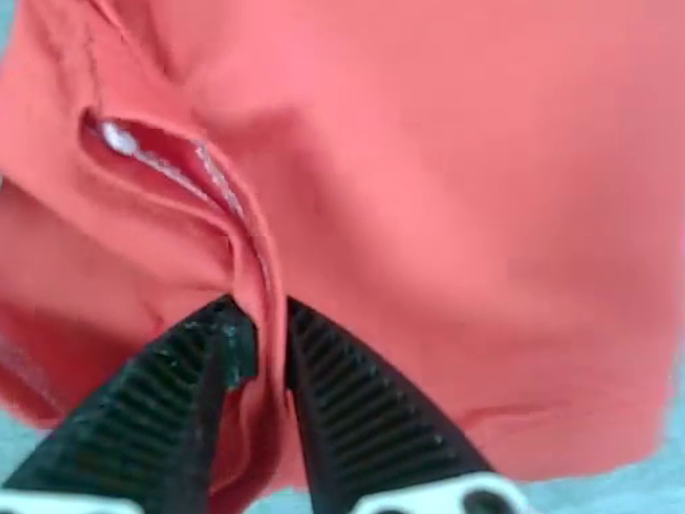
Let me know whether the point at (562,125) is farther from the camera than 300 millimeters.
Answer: No
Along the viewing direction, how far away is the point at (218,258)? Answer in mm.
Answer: 132 millimeters
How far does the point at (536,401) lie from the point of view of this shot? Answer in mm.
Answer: 178 millimeters
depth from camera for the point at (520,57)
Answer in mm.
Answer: 140 millimeters
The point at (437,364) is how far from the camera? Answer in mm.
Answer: 172 millimeters
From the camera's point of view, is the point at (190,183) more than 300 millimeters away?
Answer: No
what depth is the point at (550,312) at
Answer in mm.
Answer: 168 millimeters
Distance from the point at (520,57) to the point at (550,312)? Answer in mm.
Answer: 68 millimeters
